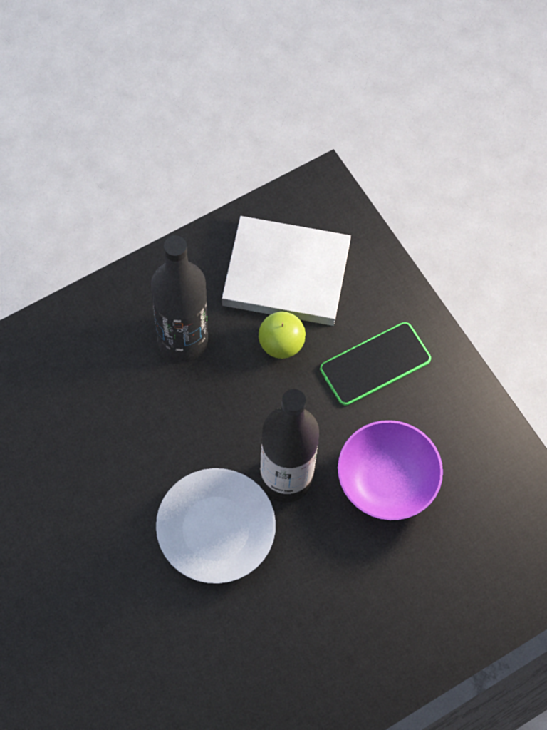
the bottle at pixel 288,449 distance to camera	6 feet
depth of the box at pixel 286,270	7 feet
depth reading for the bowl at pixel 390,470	7 feet
